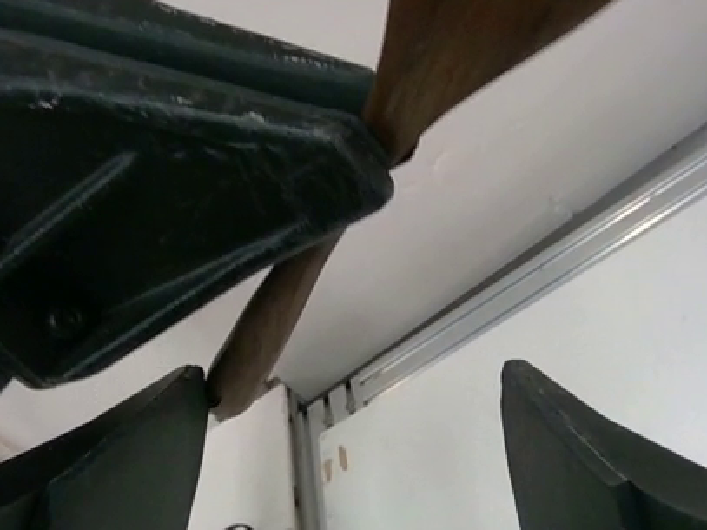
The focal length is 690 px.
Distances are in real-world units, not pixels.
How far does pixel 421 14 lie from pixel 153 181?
0.049 metres

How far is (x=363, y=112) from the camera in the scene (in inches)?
3.69

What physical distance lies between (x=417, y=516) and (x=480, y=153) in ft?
1.146

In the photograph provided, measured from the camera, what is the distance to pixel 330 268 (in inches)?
28.68

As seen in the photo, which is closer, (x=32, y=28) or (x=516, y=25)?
(x=516, y=25)

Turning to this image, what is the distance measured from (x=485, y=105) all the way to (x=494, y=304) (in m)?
0.191

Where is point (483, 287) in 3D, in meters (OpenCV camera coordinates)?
(0.145, 0.025, 0.759)

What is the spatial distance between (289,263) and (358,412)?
1.854 ft

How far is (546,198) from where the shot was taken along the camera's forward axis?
721mm

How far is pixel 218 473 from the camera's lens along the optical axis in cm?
73.8

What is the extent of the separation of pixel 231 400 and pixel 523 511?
0.063 metres

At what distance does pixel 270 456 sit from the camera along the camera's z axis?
0.699 meters

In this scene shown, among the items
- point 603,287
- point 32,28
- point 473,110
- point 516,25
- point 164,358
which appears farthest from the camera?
point 164,358

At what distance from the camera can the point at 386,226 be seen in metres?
0.710

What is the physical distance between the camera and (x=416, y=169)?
67.8 cm

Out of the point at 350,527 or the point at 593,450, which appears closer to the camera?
the point at 593,450

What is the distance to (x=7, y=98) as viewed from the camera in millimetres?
97

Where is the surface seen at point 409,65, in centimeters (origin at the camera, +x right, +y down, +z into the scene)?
(0.6, -2.3, 8.0)

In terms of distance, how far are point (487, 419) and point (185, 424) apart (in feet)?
1.512

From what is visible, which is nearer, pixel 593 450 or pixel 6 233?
pixel 593 450

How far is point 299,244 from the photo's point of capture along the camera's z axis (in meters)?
0.102

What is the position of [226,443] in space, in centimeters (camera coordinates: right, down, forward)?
(-14.1, 20.0, 76.4)

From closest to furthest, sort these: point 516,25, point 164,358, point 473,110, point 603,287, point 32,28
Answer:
point 516,25 → point 32,28 → point 603,287 → point 473,110 → point 164,358
